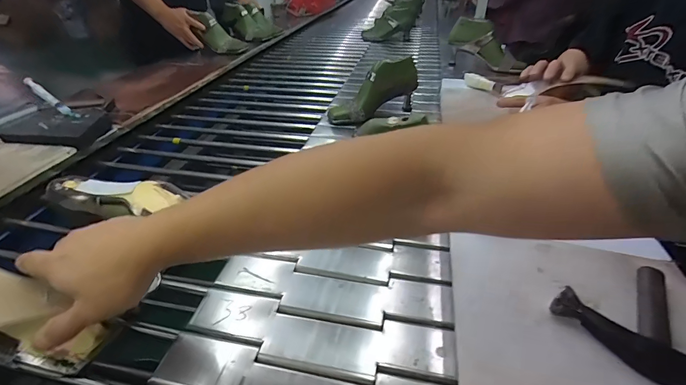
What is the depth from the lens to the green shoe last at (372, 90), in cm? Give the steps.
Edge pixels: (327, 111), (418, 85)
Physical size across the line of sight ≈ 23.2 cm
Size in the image = sqrt((418 - 327)^2 + (111 - 85)^2) = 95 px
Focal length ≈ 350 px
Distance from the camera = focal length * physical size / size in the image = 350 * 23.2 / 95 = 85.5 cm
